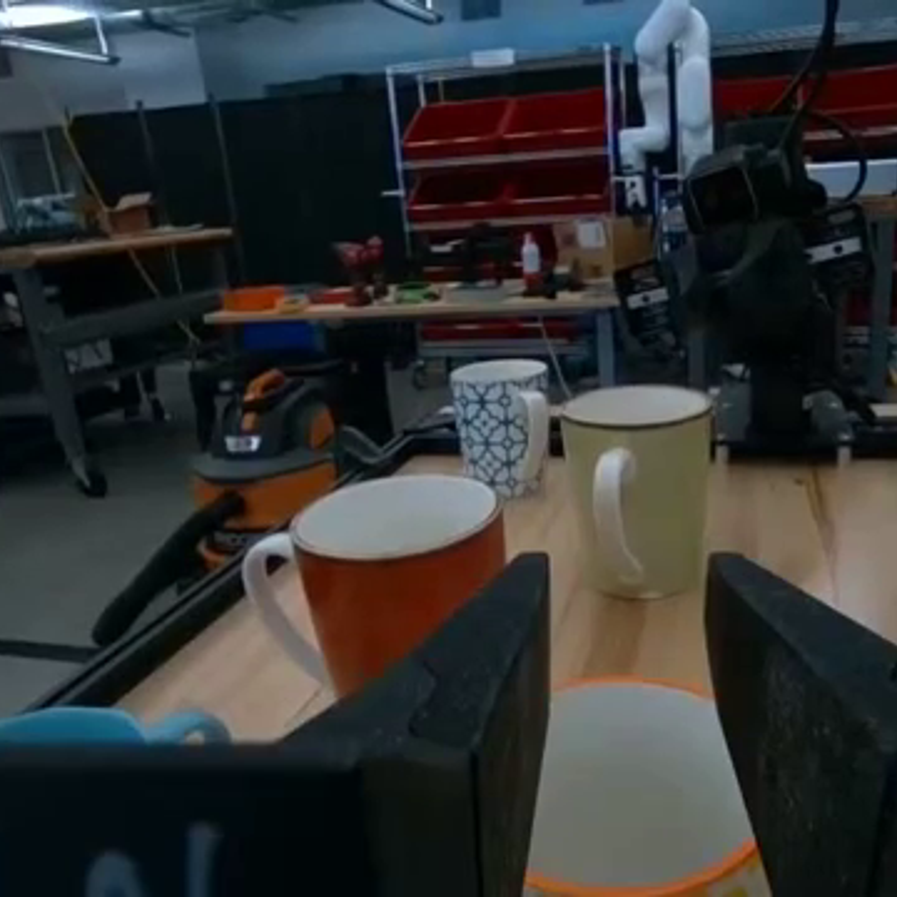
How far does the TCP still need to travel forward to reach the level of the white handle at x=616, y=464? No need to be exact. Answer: 0.33 metres
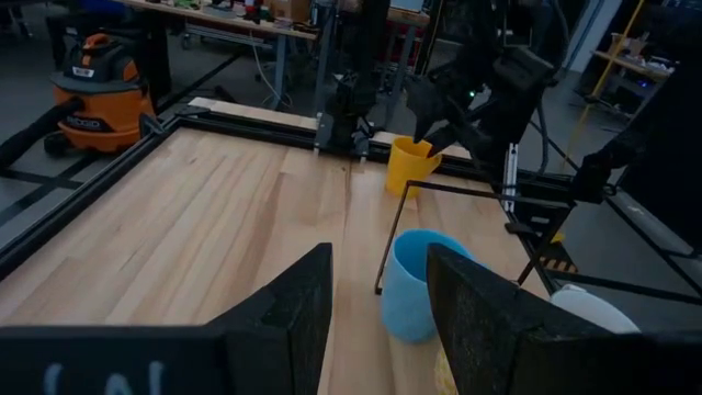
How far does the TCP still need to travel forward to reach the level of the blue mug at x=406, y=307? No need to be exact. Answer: 0.21 metres
